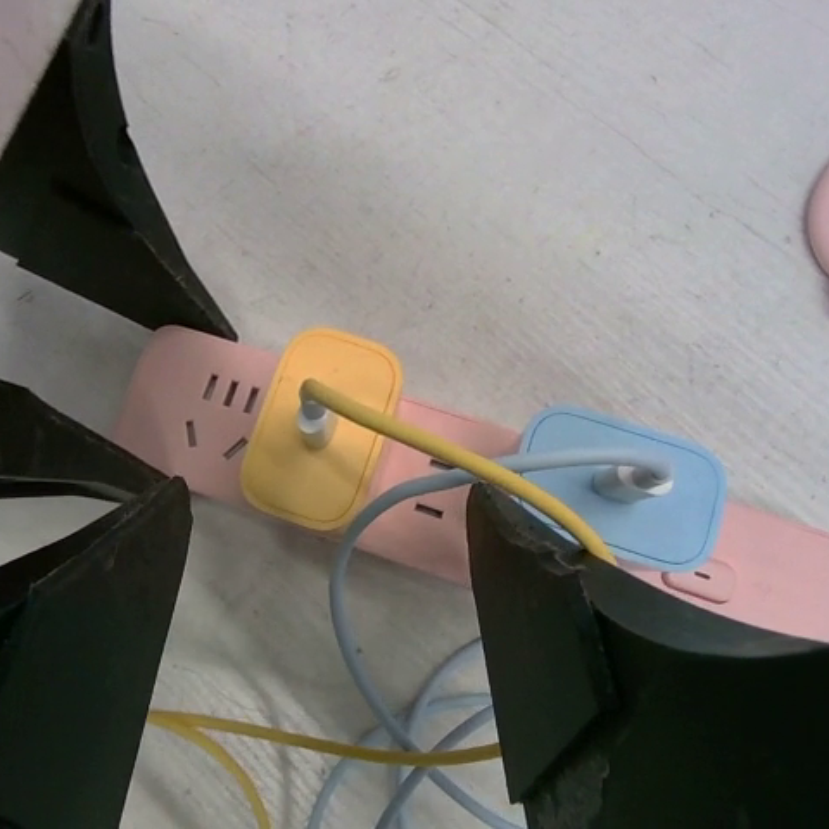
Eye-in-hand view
My fingers vs the pink power strip near column 778, row 574: how far apart, left to right?
11.5 cm right
Find which of the light blue plug near column 670, row 531 and the yellow plug near column 313, row 487 is closer to the robot's fingertips.
the yellow plug
